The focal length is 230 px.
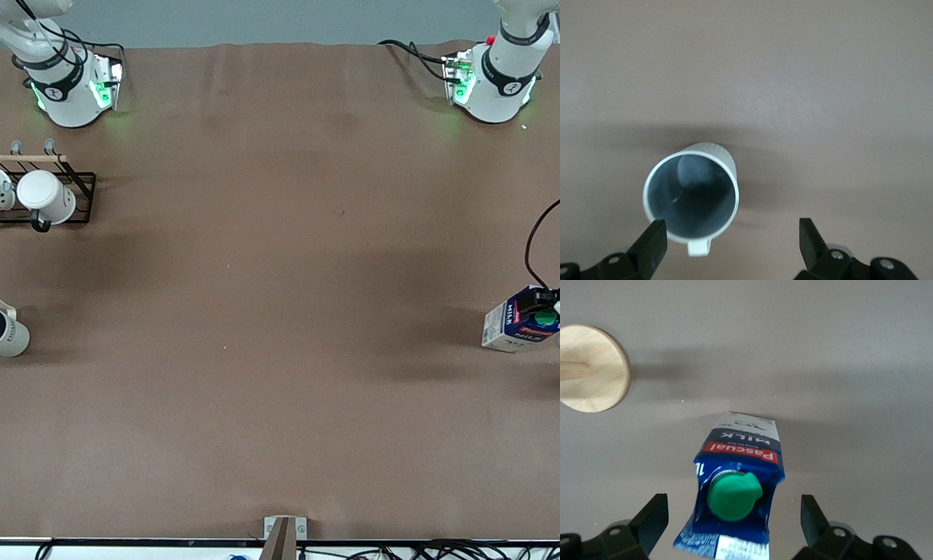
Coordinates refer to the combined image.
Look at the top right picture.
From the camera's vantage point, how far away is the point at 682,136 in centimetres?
27.8

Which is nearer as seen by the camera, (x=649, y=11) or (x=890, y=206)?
(x=649, y=11)

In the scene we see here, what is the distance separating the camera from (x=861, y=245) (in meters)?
0.301

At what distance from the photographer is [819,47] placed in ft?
0.889

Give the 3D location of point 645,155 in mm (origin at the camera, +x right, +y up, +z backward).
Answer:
(-127, -18, -279)

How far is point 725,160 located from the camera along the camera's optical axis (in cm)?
23.0

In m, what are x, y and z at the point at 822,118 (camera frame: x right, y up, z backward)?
(0.094, 0.028, -0.281)

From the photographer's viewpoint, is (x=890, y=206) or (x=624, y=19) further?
(x=890, y=206)

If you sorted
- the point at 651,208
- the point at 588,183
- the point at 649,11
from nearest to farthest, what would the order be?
1. the point at 651,208
2. the point at 649,11
3. the point at 588,183

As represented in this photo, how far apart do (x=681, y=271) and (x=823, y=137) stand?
0.841ft

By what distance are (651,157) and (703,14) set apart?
18.2 centimetres

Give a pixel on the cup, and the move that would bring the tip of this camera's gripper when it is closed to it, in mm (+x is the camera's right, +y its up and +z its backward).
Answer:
[692,198], offset (-57, -12, -113)

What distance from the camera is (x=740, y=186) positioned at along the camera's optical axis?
28.8cm

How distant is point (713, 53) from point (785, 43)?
0.286 ft

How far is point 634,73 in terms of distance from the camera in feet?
0.877

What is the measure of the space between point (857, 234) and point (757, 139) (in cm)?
18.6

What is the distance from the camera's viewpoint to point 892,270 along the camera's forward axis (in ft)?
0.297

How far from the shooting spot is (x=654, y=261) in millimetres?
130
